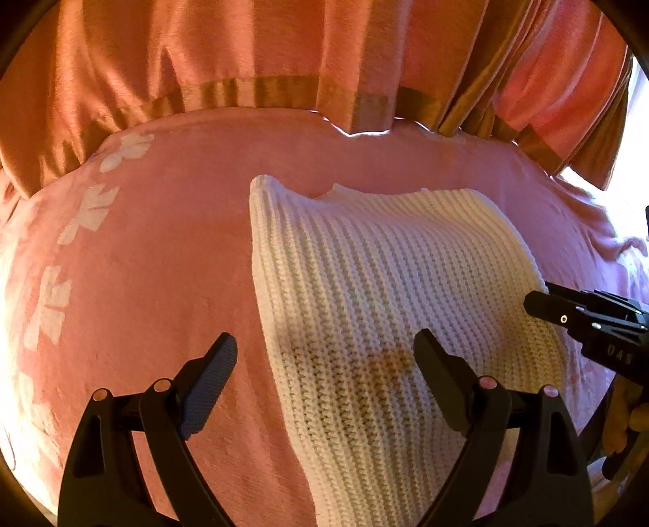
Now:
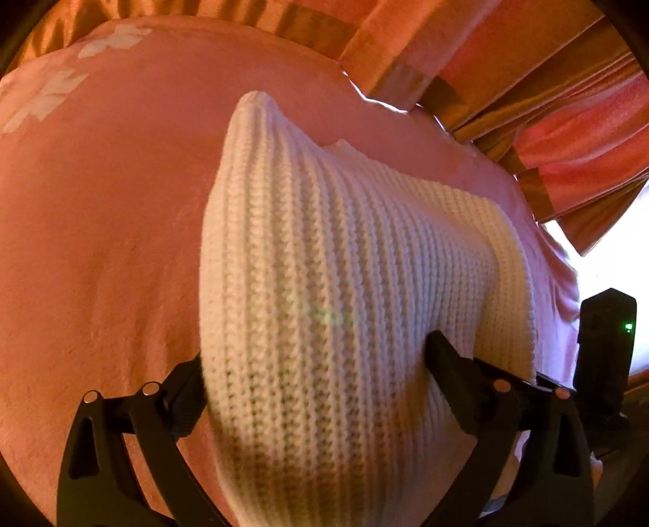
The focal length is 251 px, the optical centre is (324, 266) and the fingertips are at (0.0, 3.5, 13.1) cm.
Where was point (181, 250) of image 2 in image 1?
[243, 299]
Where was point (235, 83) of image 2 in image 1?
[242, 165]
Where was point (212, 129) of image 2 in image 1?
[237, 209]
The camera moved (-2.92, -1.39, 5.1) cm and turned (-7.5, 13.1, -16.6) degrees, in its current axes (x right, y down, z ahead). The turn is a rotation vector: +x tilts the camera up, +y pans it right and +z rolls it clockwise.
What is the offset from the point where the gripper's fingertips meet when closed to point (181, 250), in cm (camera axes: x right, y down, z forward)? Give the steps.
In image 1: (243, 299)
Lens distortion: too large to triangulate
Depth by eye ≈ 11.9 cm
Right of the camera ≈ -7.7 cm
Down from the camera ≈ -0.9 cm
From the fingertips = (right, down, depth) - fingertips = (-7.7, -0.9, 11.9) - (0.0, 3.5, 13.1) = (-7.7, -4.4, -1.2) cm
Would closing now pinch that exact spot? no
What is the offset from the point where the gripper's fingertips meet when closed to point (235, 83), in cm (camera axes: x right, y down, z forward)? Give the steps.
In image 1: (242, 165)
Lens distortion: too large to triangulate
Depth by eye ≈ 18.6 cm
Right of the camera ≈ -8.7 cm
Down from the camera ≈ -18.0 cm
From the fingertips = (right, down, depth) - fingertips = (-8.7, -18.0, 18.6) - (0.0, 3.5, 13.1) = (-8.7, -21.5, 5.5) cm
Would closing now pinch that exact spot? no
